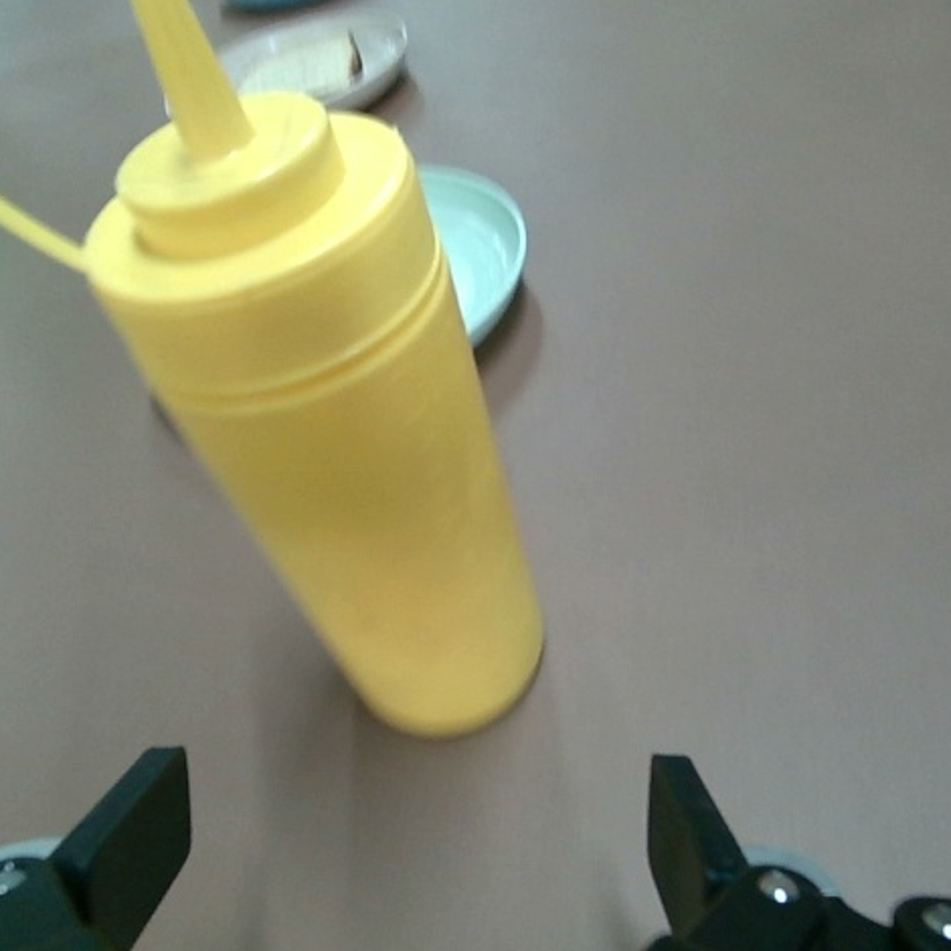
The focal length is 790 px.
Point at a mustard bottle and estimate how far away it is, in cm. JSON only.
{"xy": [332, 423], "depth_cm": 14.0}
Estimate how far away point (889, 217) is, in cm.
36.9
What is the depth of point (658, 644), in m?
0.247
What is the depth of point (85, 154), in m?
0.642
